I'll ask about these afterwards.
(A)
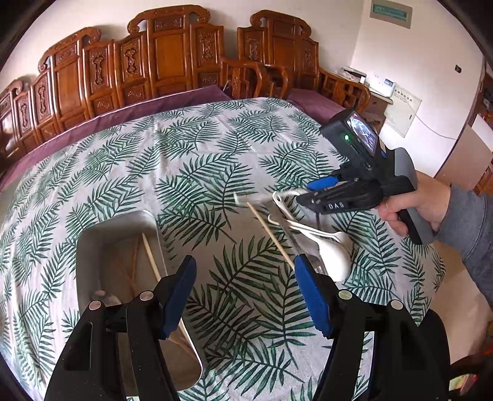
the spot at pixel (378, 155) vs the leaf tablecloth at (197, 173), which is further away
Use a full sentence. From the camera's viewpoint, the farther of the spot at pixel (378, 155) and the leaf tablecloth at (197, 173) is the leaf tablecloth at (197, 173).
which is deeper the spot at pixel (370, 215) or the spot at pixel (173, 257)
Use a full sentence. Between the spot at pixel (173, 257) and the spot at pixel (370, 215), the one that lies farther from the camera is the spot at pixel (370, 215).
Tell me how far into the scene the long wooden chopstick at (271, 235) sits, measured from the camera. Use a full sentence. The distance from the camera to the long wooden chopstick at (271, 235) is 272 mm.
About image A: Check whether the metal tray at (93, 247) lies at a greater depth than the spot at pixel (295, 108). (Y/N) N
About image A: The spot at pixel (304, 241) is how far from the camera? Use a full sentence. The camera is separated from the spot at pixel (304, 241) by 273 mm.
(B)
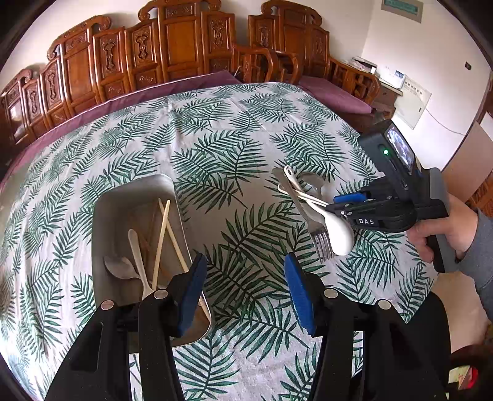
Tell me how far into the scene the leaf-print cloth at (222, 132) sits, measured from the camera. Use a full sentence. The leaf-print cloth at (222, 132) is at a depth of 389 mm.
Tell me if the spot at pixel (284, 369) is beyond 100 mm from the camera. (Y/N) Y
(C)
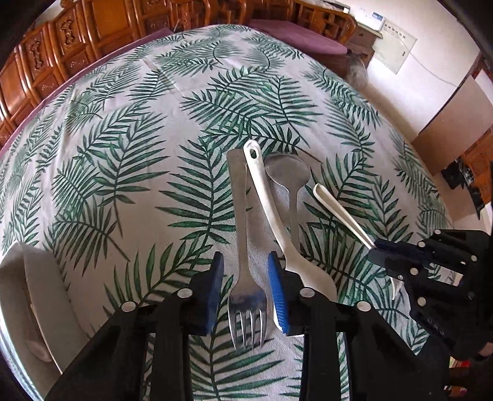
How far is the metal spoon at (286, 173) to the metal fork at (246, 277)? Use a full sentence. The 3D distance between the metal spoon at (286, 173) and the metal fork at (246, 277) comes to 100 mm.
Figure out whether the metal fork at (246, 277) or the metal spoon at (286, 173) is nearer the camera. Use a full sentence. Depth-wise, of the metal spoon at (286, 173) and the metal fork at (246, 277), the nearer is the metal fork.
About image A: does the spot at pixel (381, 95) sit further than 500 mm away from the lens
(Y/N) Y
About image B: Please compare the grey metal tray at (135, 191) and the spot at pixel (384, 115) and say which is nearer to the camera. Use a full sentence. Of the spot at pixel (384, 115) and the grey metal tray at (135, 191), the one nearer the lens is the grey metal tray at (135, 191).
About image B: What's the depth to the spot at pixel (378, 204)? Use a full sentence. The spot at pixel (378, 204) sits 180 mm from the camera.
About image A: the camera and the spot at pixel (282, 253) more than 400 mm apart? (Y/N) N
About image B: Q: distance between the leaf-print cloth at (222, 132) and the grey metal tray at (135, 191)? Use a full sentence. Measured in 3D, the distance from the leaf-print cloth at (222, 132) to the grey metal tray at (135, 191) is 232 mm.
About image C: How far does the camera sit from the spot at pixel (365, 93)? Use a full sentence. Seen from the camera, the spot at pixel (365, 93) lies at a depth of 1170 mm.
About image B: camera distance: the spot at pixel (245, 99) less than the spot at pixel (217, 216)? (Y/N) N
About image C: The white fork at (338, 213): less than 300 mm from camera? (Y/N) Y
